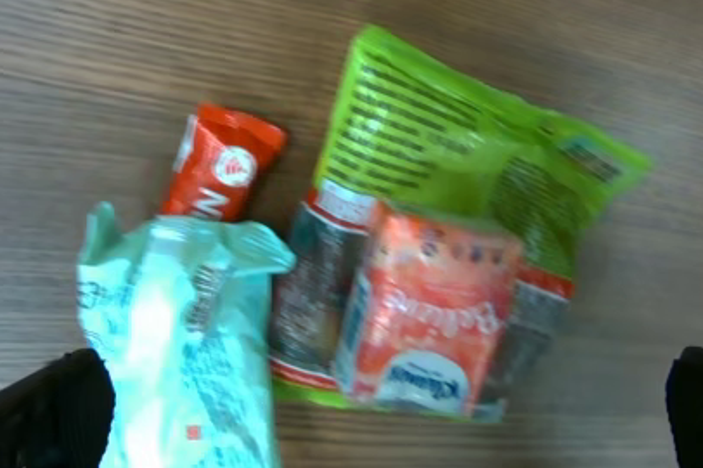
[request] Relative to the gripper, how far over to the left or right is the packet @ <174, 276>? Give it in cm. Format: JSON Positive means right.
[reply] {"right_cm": -7}
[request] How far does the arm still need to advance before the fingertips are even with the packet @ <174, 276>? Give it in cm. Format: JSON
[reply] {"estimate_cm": 8}
